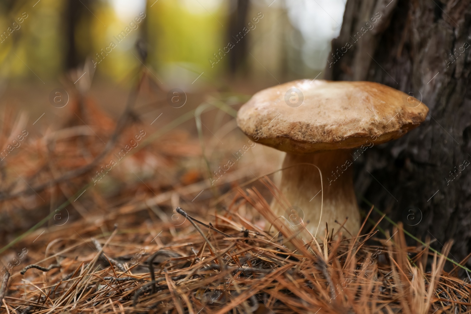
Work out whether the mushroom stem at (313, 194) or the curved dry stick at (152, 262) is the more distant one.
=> the mushroom stem
